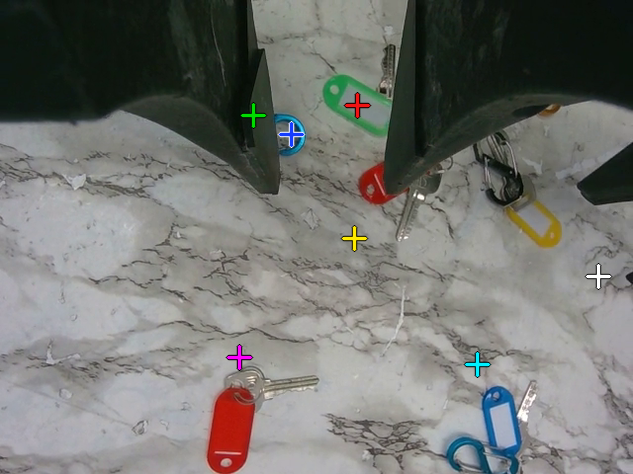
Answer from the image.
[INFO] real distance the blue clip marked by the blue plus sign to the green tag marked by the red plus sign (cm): 4.3
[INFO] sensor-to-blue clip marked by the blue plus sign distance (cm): 21.9
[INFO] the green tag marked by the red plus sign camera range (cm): 22.6
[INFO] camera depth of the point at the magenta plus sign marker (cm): 21.6
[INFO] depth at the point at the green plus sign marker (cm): 9.2
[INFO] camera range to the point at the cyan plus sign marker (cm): 25.1
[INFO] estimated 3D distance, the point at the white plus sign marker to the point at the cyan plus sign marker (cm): 11.3
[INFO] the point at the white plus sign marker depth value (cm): 27.3
